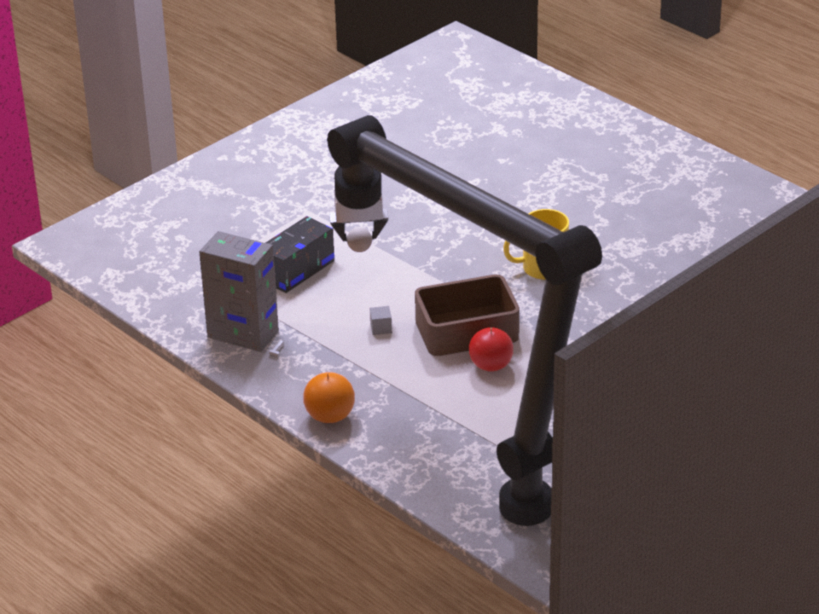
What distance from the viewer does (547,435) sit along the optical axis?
10.777 ft

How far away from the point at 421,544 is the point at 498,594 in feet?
0.711

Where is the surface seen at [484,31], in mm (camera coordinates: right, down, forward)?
(191, -708, 5765)

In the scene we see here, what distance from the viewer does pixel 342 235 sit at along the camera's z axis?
346.2cm

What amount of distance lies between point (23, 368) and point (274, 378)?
65.33 inches

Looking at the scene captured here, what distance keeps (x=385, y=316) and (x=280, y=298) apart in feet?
0.686

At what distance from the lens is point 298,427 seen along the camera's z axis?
3.530 metres

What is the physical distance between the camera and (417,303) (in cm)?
369.4

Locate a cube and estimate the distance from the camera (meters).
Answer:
(380, 320), 3.700 meters

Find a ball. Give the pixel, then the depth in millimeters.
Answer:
(359, 240), 3464 millimeters

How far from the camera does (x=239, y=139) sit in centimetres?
421.5

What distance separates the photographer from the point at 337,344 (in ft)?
12.130

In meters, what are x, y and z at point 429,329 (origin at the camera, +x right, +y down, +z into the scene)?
(0.032, 0.037, 3.642)

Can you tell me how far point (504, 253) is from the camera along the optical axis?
3.823 metres

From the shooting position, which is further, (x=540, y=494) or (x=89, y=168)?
(x=89, y=168)

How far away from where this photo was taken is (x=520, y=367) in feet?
11.933

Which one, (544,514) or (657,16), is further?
(657,16)

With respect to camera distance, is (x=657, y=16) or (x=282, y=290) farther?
(x=657, y=16)

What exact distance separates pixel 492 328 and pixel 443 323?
82 mm
